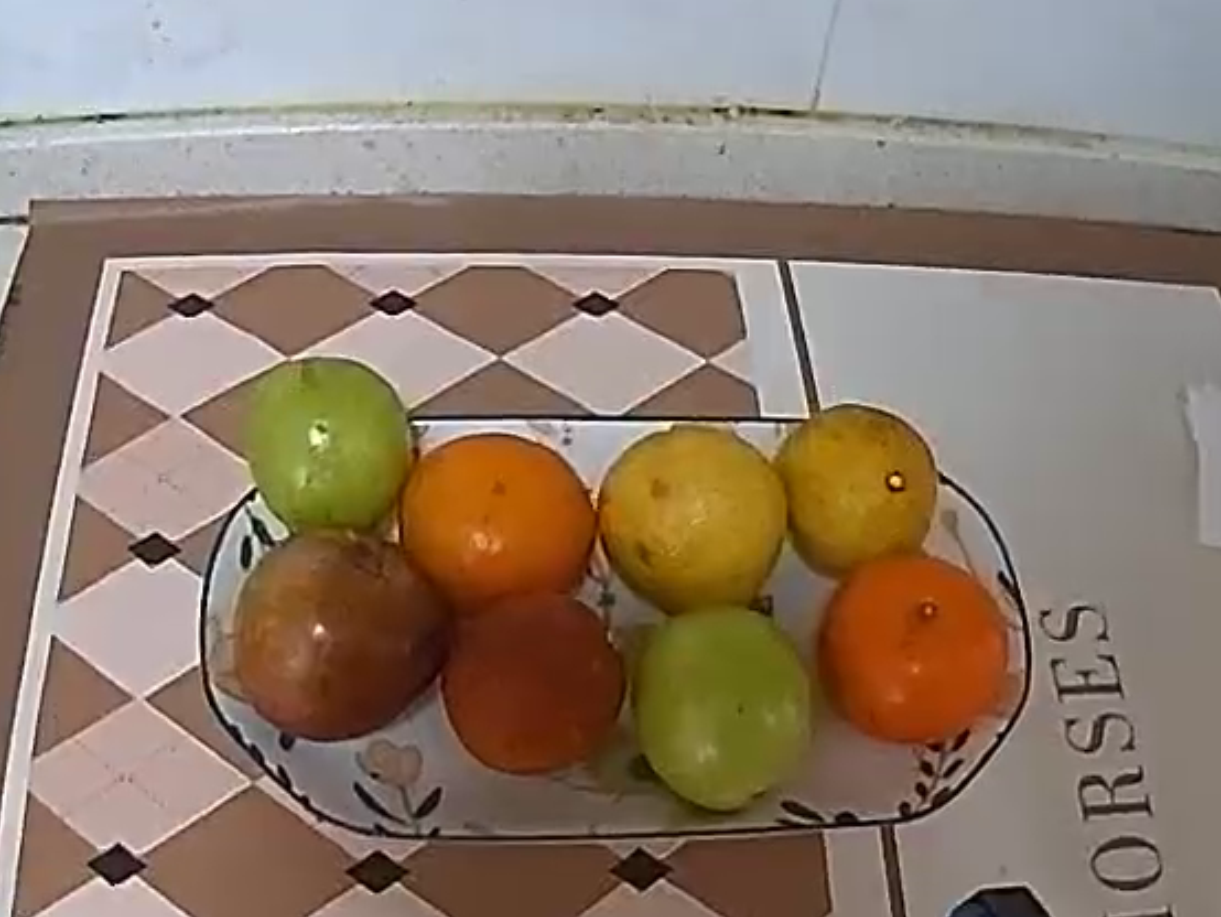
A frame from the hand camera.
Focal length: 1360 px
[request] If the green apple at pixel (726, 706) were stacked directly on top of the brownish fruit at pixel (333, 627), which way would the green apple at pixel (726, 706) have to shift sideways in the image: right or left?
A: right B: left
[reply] B
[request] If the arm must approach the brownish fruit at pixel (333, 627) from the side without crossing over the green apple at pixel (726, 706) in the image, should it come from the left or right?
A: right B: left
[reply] B
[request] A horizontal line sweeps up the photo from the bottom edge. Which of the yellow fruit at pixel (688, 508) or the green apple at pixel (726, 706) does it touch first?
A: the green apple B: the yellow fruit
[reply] A
